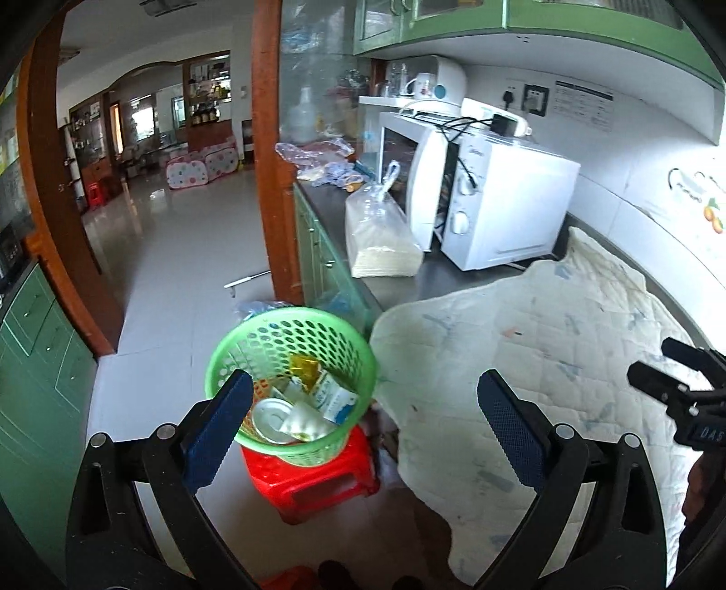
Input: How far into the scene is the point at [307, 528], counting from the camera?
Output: about 0.680 m
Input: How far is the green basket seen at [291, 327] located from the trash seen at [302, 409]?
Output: about 0.156 m
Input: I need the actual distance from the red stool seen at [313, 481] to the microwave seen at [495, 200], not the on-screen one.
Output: about 0.663 m
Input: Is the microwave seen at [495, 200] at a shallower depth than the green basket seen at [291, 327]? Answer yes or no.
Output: yes
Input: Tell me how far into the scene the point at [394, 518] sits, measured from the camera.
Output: about 0.727 m
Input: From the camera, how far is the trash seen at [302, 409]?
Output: about 0.421 m
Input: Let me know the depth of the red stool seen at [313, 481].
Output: about 0.509 m
